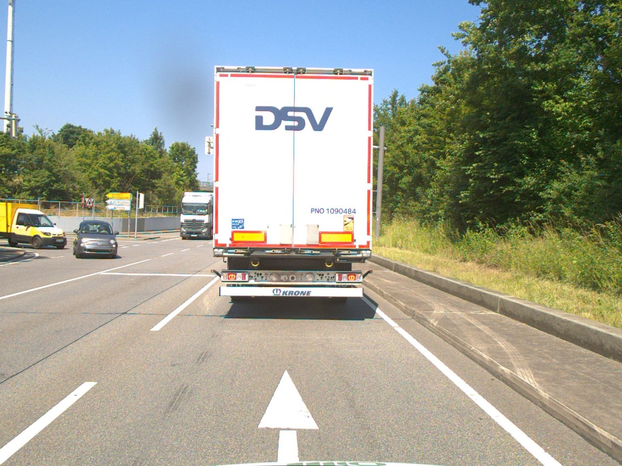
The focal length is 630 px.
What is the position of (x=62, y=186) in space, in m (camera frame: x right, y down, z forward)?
(-24.03, -4.24, 60.31)

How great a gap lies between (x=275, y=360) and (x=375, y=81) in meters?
4.88

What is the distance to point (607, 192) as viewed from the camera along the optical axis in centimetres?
1384

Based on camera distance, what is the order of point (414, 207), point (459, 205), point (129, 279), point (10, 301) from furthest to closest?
1. point (414, 207)
2. point (459, 205)
3. point (129, 279)
4. point (10, 301)

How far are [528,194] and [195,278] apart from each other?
9.79m

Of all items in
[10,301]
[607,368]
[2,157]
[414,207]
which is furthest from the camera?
[2,157]

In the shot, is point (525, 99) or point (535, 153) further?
point (525, 99)

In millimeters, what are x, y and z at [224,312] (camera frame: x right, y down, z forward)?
(-1541, 1343, 11182)

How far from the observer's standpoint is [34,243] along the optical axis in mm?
32138

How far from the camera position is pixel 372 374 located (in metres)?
6.56

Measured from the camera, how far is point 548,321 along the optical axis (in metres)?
8.91

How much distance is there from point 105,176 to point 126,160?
6073 millimetres

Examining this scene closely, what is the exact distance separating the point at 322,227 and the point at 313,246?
1.48 ft

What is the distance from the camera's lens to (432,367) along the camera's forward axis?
7.07 metres

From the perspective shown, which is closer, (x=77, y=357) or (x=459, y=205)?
(x=77, y=357)

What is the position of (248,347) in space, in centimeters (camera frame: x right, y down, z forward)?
(-80, 138, 795)

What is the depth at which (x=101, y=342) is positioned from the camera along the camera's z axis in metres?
8.16

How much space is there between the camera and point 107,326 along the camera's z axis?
9431 mm

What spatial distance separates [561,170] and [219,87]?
1051cm

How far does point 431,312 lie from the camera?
10.5m

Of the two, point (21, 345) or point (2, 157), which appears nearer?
point (21, 345)

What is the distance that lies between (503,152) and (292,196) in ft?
34.6

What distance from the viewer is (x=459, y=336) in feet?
27.7
